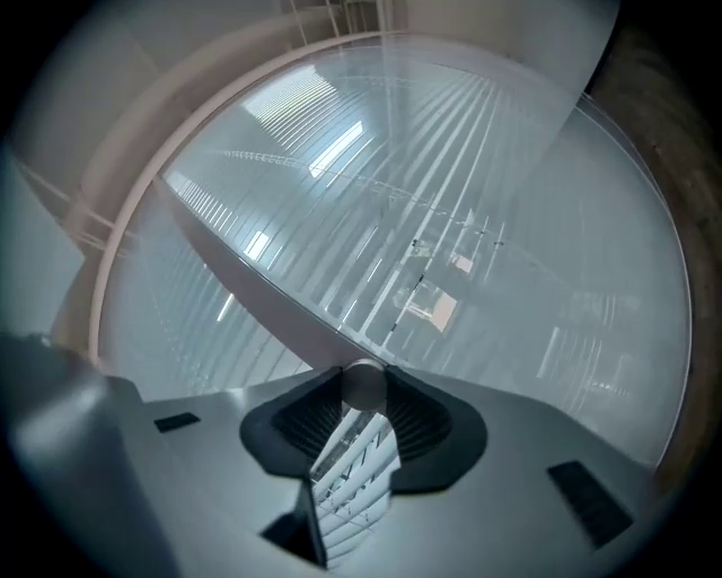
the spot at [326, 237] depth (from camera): 0.17 meters
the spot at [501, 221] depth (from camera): 0.15 meters
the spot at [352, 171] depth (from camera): 0.19 meters
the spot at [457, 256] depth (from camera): 0.14 meters
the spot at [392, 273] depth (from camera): 0.15 meters
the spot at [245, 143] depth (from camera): 0.27 meters
